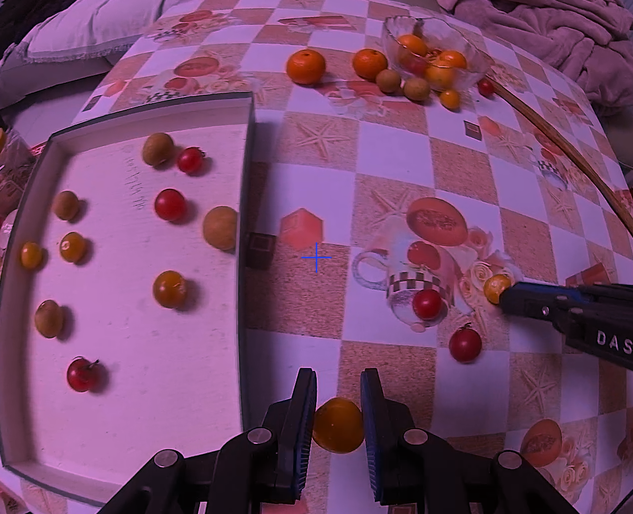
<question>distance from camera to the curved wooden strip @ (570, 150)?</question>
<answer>That's 11.1 in.</answer>
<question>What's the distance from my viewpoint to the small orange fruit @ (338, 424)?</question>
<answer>3.9 in, roughly.</answer>
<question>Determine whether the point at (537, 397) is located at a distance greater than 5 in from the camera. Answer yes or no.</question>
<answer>Yes</answer>
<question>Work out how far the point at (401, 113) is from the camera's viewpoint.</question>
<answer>10.6 in or so.</answer>
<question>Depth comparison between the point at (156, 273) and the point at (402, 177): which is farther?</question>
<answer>The point at (402, 177), by depth.</answer>
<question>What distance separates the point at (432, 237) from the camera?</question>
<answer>Estimated at 8.6 in.</answer>
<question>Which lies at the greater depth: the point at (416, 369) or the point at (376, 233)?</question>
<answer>The point at (376, 233), it's more distant.</answer>
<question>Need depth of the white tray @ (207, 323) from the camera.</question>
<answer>It's roughly 7.1 in from the lens.</answer>
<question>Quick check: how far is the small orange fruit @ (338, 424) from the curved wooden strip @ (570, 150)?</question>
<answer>approx 16.8 in</answer>
